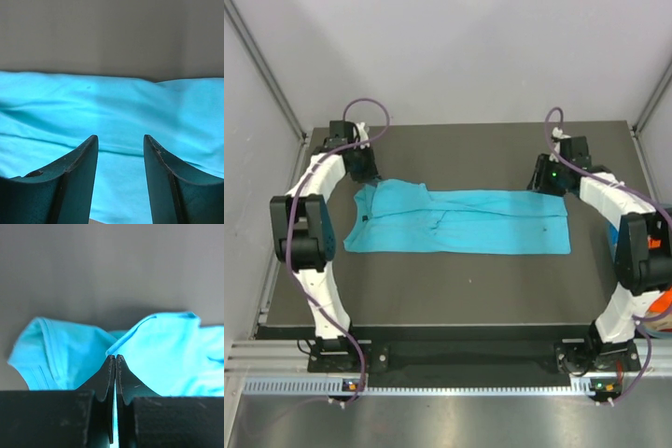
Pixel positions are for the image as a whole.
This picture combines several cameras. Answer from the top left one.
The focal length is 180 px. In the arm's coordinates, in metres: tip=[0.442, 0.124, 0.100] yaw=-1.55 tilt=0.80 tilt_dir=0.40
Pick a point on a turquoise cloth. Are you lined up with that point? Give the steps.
Turquoise cloth: pixel (116, 107)
Where the gripper would land if it went straight down: (144, 122)
Gap right in the picture ≈ -0.035 m
Gap up in the picture ≈ 0.016 m
Picture right, in the arm's axes = (cos(yaw), sin(yaw)) = (cos(-1.55), sin(-1.55)) = (0.021, -1.000)
Picture up, in the arm's axes = (-sin(yaw), cos(yaw)) = (1.000, 0.021)
Move = gap right · picture right + gap up · picture up = -0.035 · (0.021, -1.000) + 0.016 · (1.000, 0.021) = (0.015, 0.035) m
Goal = tip + move = (0.442, 0.124) + (0.015, 0.035) = (0.457, 0.159) m
Distance to move = √(0.015² + 0.035²) = 0.038 m
Lined up (within 0.02 m)? 0.038 ≥ 0.02, so no
